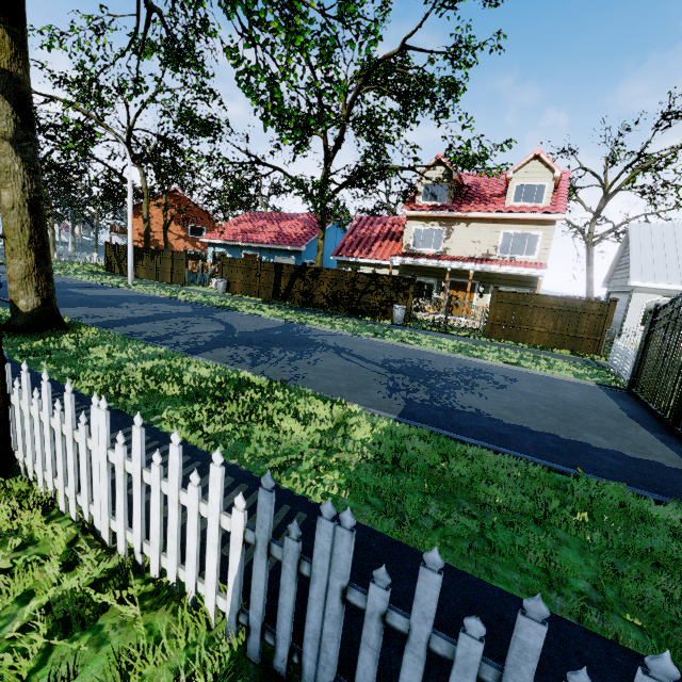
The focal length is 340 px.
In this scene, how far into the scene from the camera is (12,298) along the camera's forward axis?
844 centimetres

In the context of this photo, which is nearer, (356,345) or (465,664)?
(465,664)

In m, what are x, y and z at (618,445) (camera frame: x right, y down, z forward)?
(4.93, 1.86, 6.05)

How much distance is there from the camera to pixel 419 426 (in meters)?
5.82

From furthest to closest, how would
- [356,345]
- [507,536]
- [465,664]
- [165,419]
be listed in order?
[356,345] > [165,419] > [507,536] > [465,664]

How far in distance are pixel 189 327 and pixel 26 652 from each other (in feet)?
35.2

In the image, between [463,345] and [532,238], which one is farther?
[532,238]

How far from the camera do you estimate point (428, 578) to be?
1.44 m

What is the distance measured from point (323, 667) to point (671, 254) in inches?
908

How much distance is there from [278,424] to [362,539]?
2428mm

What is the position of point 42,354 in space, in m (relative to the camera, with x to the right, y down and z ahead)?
(-6.09, 0.27, 6.95)

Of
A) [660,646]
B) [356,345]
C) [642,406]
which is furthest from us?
[356,345]

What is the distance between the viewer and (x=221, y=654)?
1983 mm

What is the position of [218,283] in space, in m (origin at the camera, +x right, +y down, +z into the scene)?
(-8.12, -3.79, 22.69)

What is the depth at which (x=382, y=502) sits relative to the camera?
3.64 metres

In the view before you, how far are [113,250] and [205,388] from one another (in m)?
29.7

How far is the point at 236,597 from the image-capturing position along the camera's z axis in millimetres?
2035

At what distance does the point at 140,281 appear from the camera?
81.5ft

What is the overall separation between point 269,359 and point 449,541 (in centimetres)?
664

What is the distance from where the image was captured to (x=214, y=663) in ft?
6.34

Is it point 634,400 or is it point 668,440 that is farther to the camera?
point 634,400

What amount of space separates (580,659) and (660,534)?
6.95 feet

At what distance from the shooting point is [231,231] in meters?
29.4
